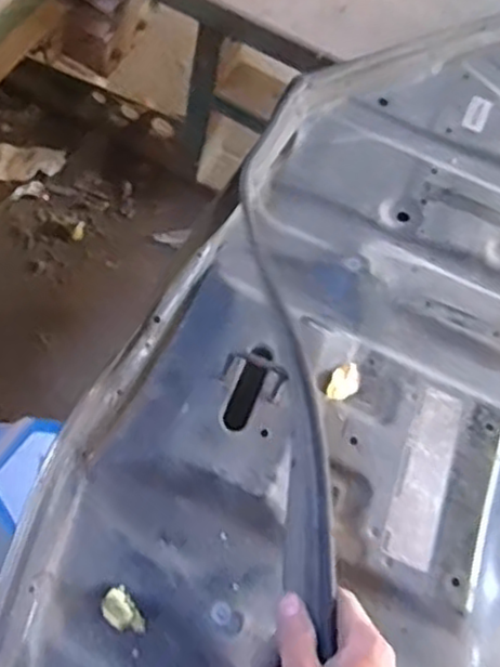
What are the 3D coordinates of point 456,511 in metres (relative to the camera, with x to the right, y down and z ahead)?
(0.172, 0.146, 0.699)

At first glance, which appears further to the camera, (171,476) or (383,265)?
(383,265)

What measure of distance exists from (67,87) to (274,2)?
2.300 feet

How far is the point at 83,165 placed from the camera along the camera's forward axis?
160.3 cm

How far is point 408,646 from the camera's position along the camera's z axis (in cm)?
66.1

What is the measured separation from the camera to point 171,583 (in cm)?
62.8

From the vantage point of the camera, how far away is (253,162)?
0.798 metres

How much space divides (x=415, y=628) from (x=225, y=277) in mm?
335

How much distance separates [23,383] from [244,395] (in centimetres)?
86.9

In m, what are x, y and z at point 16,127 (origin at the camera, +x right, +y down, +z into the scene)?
(-0.516, -0.457, 1.619)

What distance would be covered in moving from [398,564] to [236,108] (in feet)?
2.951

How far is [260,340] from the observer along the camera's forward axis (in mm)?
711

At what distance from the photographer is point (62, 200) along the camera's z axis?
1570 millimetres

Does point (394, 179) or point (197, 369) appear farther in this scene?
point (394, 179)

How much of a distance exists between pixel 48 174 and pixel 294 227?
0.944 m

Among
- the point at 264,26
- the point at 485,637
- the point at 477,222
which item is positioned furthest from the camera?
the point at 264,26

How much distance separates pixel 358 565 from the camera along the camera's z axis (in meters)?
0.654

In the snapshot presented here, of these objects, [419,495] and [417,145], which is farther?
[417,145]

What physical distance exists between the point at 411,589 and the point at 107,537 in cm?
24.9

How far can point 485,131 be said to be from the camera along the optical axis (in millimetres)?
906

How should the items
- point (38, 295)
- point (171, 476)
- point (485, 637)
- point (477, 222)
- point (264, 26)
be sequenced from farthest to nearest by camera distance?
1. point (38, 295)
2. point (264, 26)
3. point (477, 222)
4. point (485, 637)
5. point (171, 476)

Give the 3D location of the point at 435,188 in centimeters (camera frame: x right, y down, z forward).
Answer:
(20.3, -16.3, 86.1)

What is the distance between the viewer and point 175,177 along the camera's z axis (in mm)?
1591
